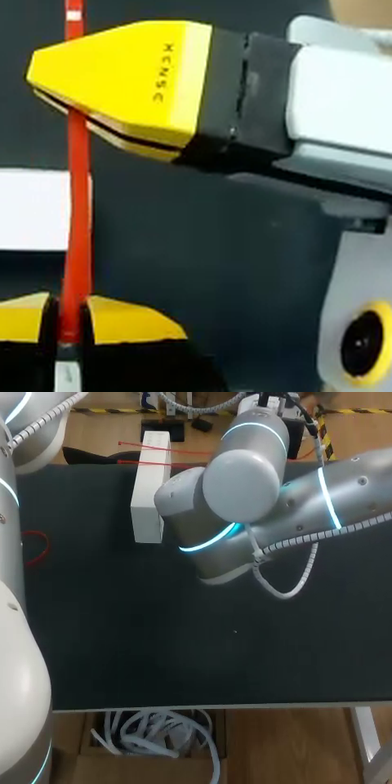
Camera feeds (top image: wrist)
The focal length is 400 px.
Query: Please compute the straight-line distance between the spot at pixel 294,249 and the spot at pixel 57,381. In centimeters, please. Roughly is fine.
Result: Looks like 34cm.
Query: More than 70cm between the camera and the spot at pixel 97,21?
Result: Nope
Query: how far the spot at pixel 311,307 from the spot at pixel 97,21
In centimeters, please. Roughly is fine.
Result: The distance is about 48cm.
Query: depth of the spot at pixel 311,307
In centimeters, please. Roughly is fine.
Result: It's about 56cm away.
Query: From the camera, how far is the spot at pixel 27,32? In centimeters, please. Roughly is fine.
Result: Its depth is about 38cm.
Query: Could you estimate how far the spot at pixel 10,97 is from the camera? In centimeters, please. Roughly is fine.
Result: That's 38cm.
